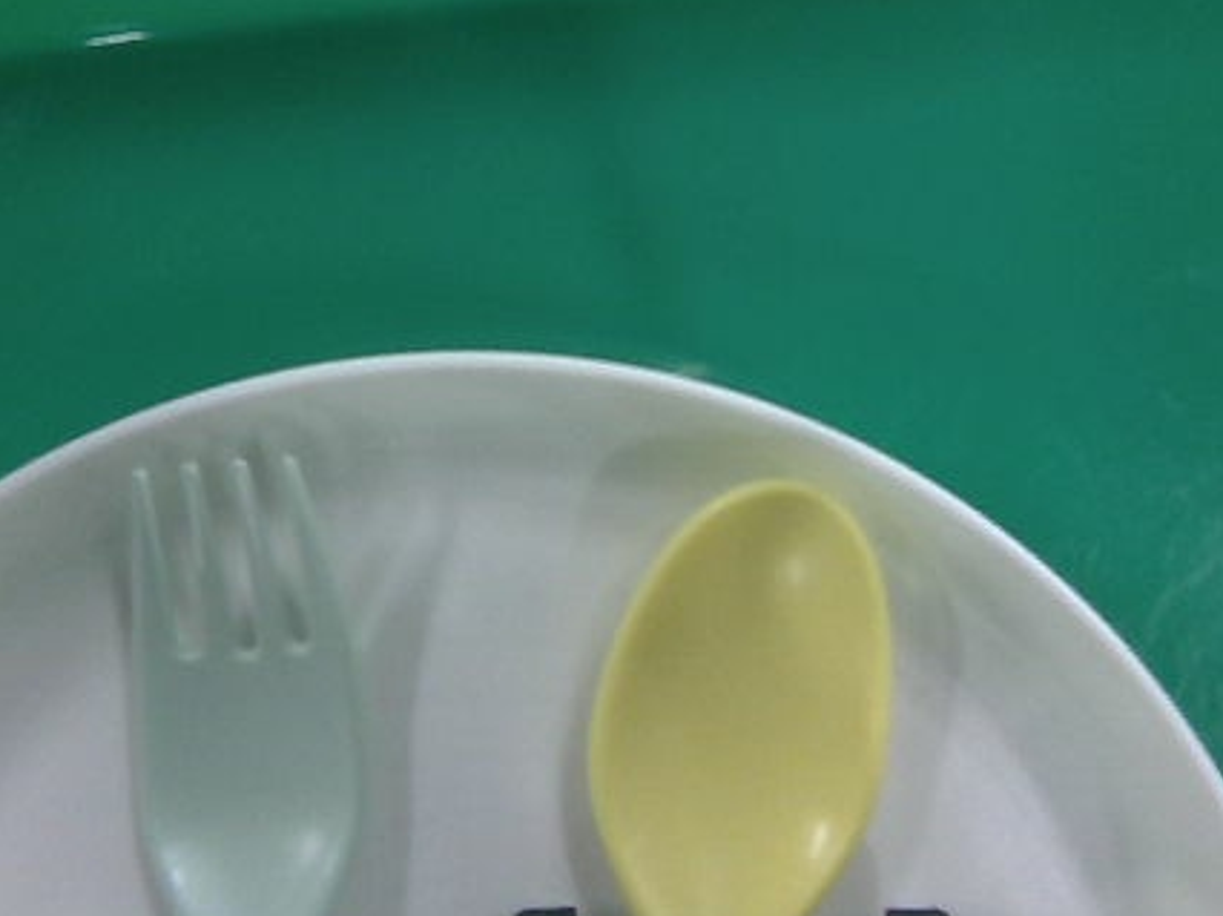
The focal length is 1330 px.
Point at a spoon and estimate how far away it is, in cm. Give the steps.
Location: (744, 707)
Edge pixels: (593, 706), (891, 727)
Size in pixels = √((891 − 593)² + (727 − 706)²) = 299 px
Real size ≈ 3.4 cm
Distance = focal length × real size ÷ size in pixels = 1330 × 3.4 ÷ 299 = 15.1 cm
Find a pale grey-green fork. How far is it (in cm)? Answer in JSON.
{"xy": [242, 719], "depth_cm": 15.1}
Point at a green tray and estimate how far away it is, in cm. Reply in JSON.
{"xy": [871, 150], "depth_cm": 16.3}
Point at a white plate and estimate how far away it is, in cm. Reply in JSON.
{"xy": [1026, 719], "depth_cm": 15.3}
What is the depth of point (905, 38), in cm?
16.3
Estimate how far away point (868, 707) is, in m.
0.150
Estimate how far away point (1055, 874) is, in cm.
15.6
